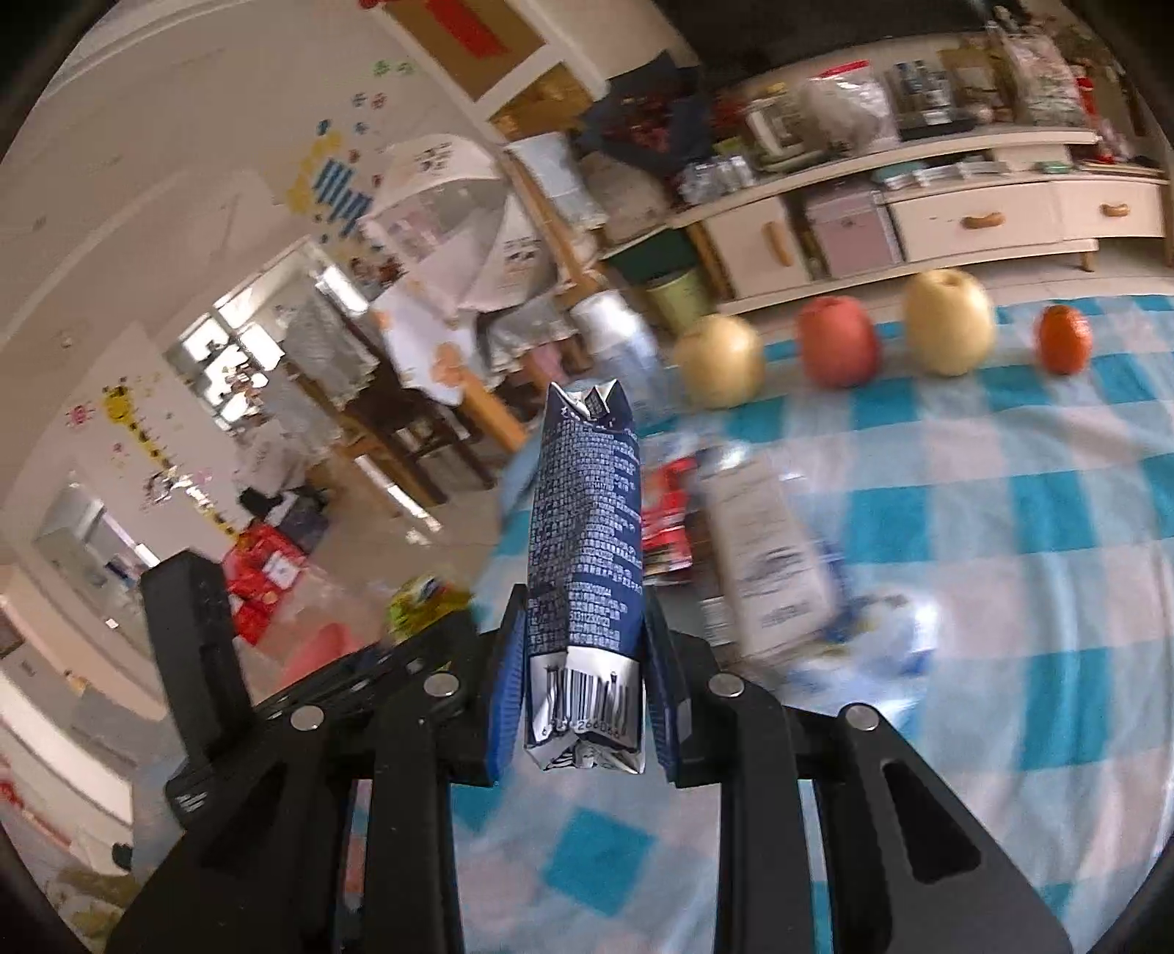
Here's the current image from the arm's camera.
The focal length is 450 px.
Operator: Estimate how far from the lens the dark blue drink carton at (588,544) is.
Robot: 4.4 inches
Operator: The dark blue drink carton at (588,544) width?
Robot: 1.2 inches
